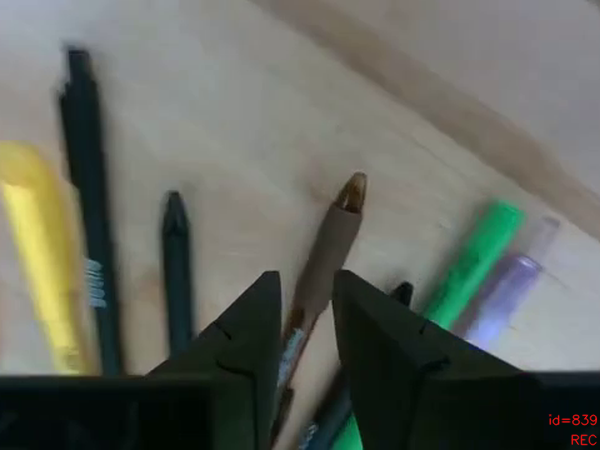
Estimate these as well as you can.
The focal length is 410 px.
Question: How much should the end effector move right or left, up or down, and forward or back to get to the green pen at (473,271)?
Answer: Right: 4.8 cm / up: 0.1 cm / forward: 1.1 cm

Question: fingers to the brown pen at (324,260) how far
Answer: 2.1 cm

